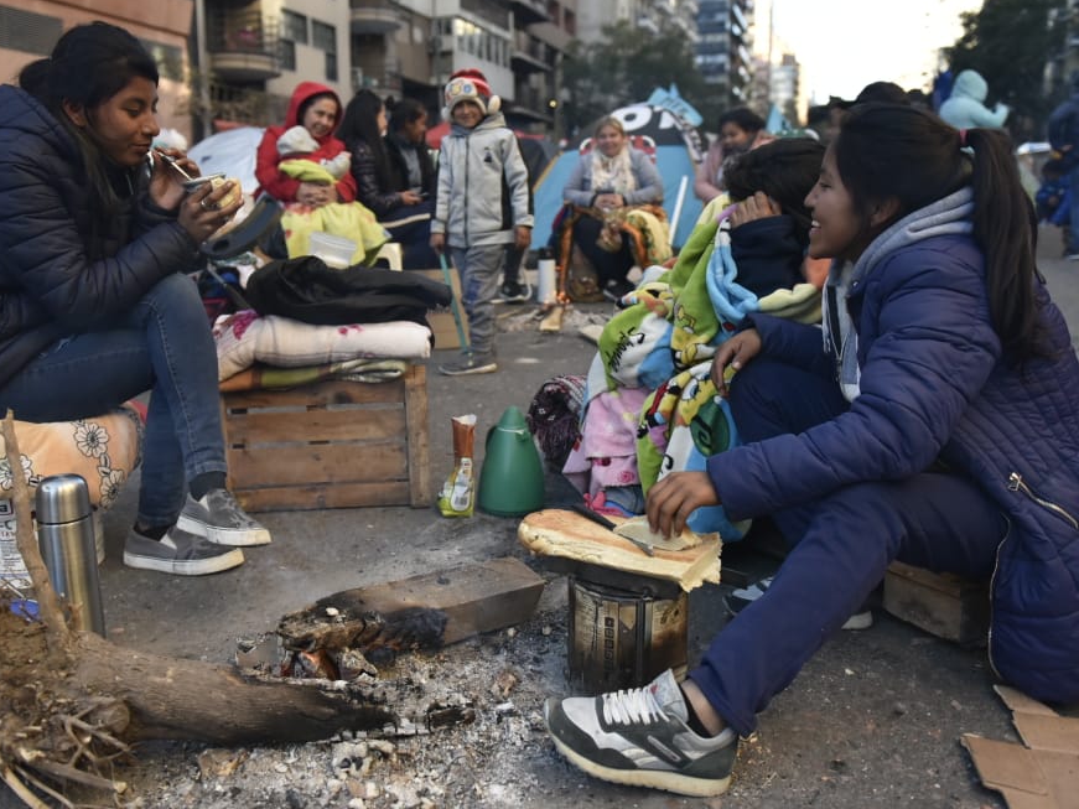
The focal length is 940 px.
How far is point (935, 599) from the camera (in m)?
2.395
